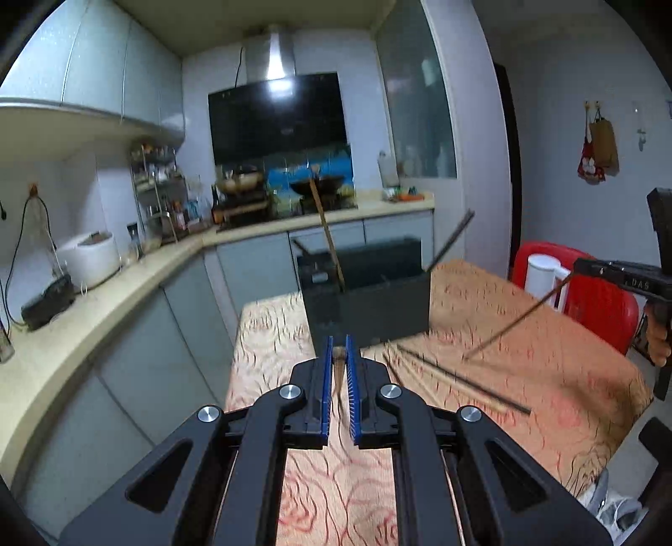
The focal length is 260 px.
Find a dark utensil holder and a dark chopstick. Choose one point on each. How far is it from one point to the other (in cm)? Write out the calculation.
Dark utensil holder: at (383, 304), depth ≈ 40.6 cm
Dark chopstick: at (456, 376), depth ≈ 33.4 cm
Offset across the image ≈ 14.6 cm
Depth offset = 40.6 - 33.4 = 7.2 cm
Total distance = √(offset across the image² + depth offset²) = √(14.6² + 7.2²) = 16.3 cm
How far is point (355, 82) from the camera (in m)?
1.421
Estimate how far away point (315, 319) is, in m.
0.398
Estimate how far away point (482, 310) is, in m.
0.477
